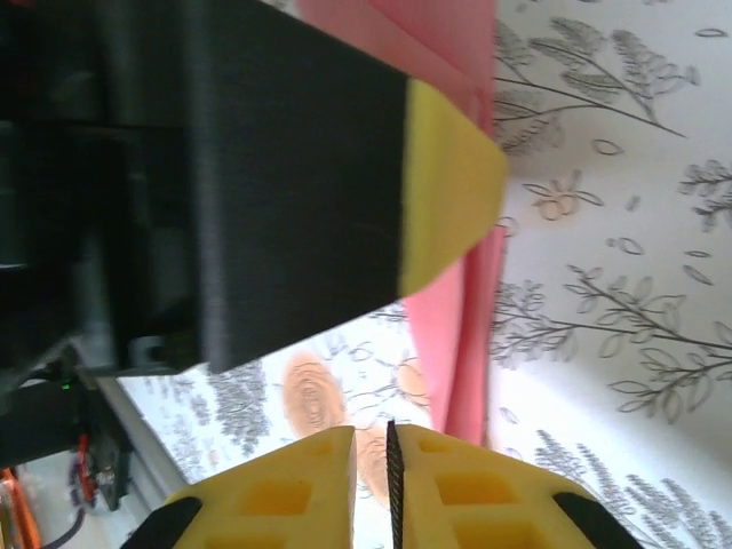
[request] 20 centimeters — is point (x=695, y=149) closer than that to the camera?
[reply] Yes.
[request] Give me the range from the camera to point (x=388, y=337). A rough figure will do.
[reply] About 15 centimeters.
[request] depth of point (x=299, y=493)
A rough figure will do.
[reply] About 7 centimeters.
[request] Distance of point (x=701, y=328) from the lens? A rough figure will do.
[reply] About 9 centimeters.
[request] distance camera point (x=437, y=303)
A rough figure will do.
[reply] About 14 centimeters.
[request] Tell me by how much point (x=62, y=476) is farther from the camera than point (x=450, y=289). A rough figure will do.
[reply] About 38 centimeters.
[request] Could you work out the distance between point (x=701, y=328) and point (x=695, y=149)? A rough figure will do.
[reply] About 4 centimeters.
[request] I want to know how far point (x=62, y=476) is from point (x=437, y=303). A rough figure will do.
[reply] About 57 centimeters.
